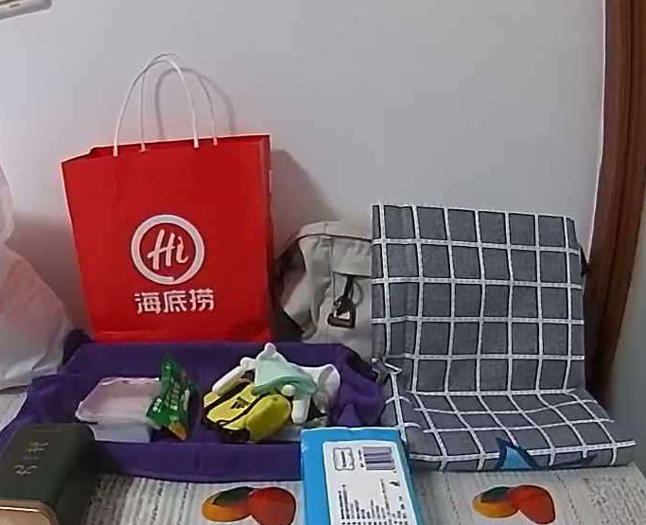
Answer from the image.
Checking the spot at pixel (551, 376) against the spot at pixel (230, 461), the farther from the camera turns out to be the spot at pixel (551, 376).
Between the spot at pixel (214, 337) and the spot at pixel (462, 512), the more distant from the lens is the spot at pixel (214, 337).
Relative to the camera, the spot at pixel (152, 280) sits at a depth of 676 mm.
The distance separating the spot at pixel (99, 15) and the spot at pixel (152, 280) is roughly 368 mm.
Along the camera's viewing axis, the spot at pixel (531, 318) is 666 mm out.
The spot at pixel (99, 15) lies at roughly 684 mm from the camera.
